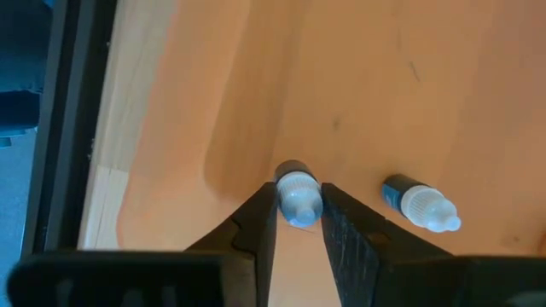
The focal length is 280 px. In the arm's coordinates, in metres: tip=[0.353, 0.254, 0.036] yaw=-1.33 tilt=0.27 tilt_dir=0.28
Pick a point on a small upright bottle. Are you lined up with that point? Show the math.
Small upright bottle: pixel (298, 198)
Going straight down, the gripper lands at: (299, 200)
Error right in the picture ~ -0.001 m
Error up in the picture ~ 0.003 m
Picture right, in the arm's axes = (cos(yaw), sin(yaw)) = (cos(-1.33), sin(-1.33)) = (0.238, -0.971)
Picture up, in the arm's axes = (-sin(yaw), cos(yaw)) = (0.971, 0.238)
Move = error right * picture right + error up * picture up = -0.001 * (0.238, -0.971) + 0.003 * (0.971, 0.238) = (0.003, 0.002) m
Target = tip + move = (0.353, 0.254) + (0.003, 0.002) = (0.356, 0.256) m
Distance to move = sqrt(0.003**2 + 0.002**2) = 0.004 m
Lined up (within 0.02 m)? 0.004 < 0.02, so yes
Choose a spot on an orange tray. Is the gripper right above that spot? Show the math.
Orange tray: pixel (358, 94)
Going straight down, the gripper lands at: (299, 200)
Error right in the picture ~ 0.034 m
Error up in the picture ~ 0.046 m
Picture right, in the arm's axes = (cos(yaw), sin(yaw)) = (cos(-1.33), sin(-1.33)) = (0.238, -0.971)
Picture up, in the arm's axes = (-sin(yaw), cos(yaw)) = (0.971, 0.238)
Move = error right * picture right + error up * picture up = 0.034 * (0.238, -0.971) + 0.046 * (0.971, 0.238) = (0.053, -0.022) m
Target = tip + move = (0.353, 0.254) + (0.053, -0.022) = (0.406, 0.232) m
Distance to move = sqrt(0.053**2 + (-0.022)**2) = 0.057 m
Lined up (within 0.02 m)? 0.057 >= 0.02, so no
